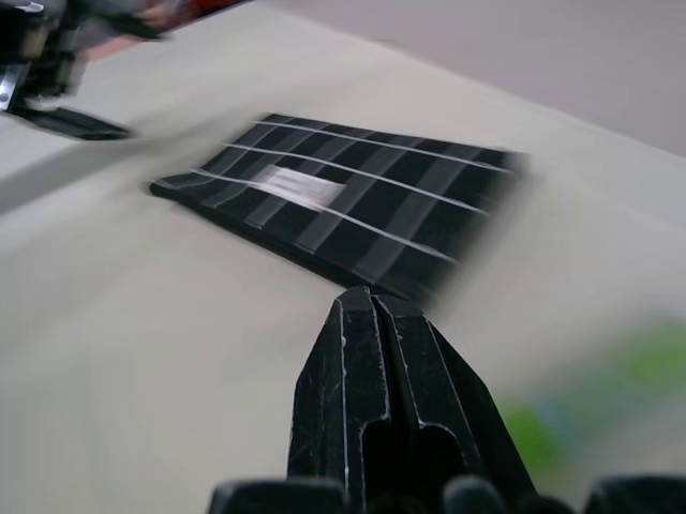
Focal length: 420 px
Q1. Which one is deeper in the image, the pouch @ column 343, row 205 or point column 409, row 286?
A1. the pouch @ column 343, row 205

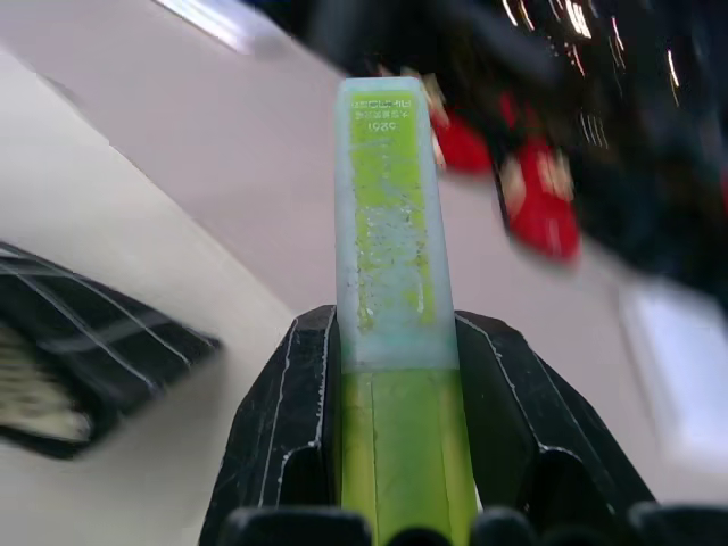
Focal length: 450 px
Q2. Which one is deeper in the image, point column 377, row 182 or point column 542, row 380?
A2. point column 377, row 182

